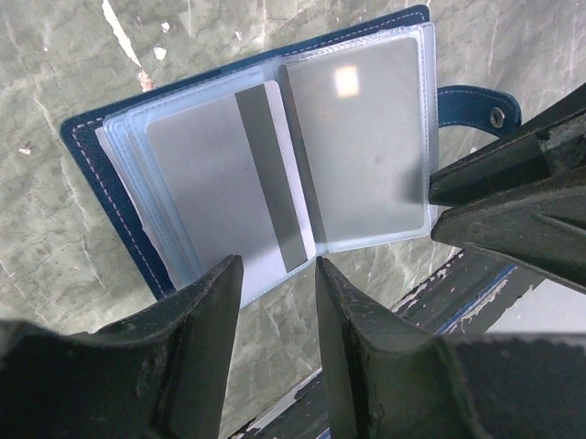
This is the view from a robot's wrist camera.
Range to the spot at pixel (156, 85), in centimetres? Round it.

about 13 centimetres

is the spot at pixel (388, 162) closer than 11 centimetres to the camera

no

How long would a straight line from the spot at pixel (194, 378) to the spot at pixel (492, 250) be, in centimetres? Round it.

about 12 centimetres

